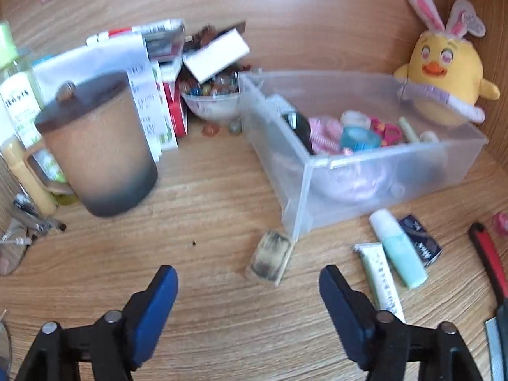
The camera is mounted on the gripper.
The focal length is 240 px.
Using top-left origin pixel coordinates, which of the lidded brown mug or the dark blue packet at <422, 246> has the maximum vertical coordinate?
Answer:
The dark blue packet
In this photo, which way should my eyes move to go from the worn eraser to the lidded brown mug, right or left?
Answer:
Left
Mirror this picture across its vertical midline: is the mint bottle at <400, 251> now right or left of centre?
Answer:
Left
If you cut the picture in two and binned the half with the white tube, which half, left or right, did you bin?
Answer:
Right
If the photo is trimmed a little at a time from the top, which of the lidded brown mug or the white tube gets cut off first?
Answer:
The lidded brown mug
